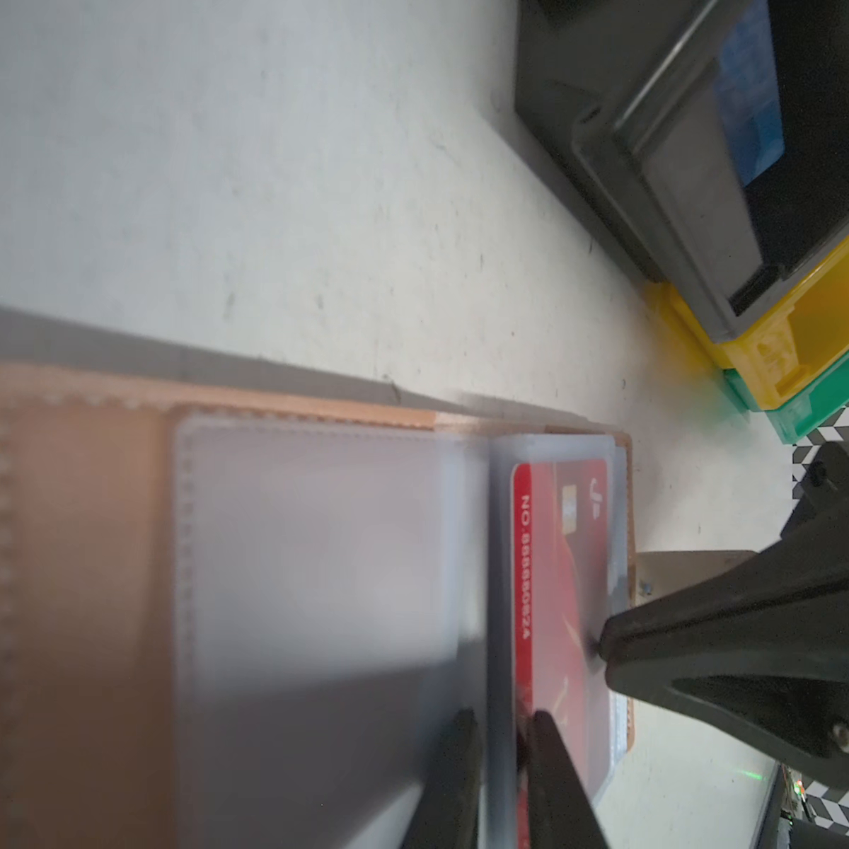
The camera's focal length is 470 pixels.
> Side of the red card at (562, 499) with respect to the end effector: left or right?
Looks like right.
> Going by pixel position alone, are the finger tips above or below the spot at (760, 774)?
In the photo, the finger tips are above the spot at (760, 774).
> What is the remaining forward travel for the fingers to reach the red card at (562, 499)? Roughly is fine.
4 cm.
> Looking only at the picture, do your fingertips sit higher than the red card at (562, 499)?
No.
